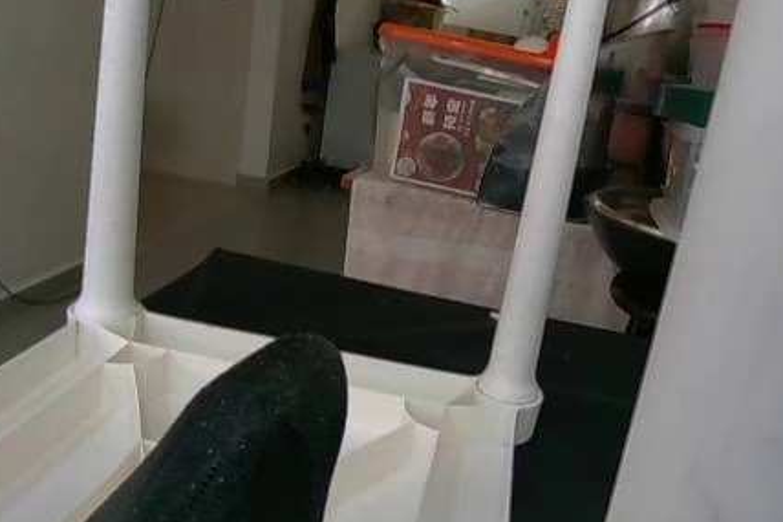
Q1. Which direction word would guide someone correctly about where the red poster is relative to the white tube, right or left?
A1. right

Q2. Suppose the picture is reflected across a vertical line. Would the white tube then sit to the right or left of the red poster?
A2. right

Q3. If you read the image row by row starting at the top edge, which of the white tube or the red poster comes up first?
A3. the red poster

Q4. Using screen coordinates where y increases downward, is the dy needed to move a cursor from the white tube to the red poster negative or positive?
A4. negative

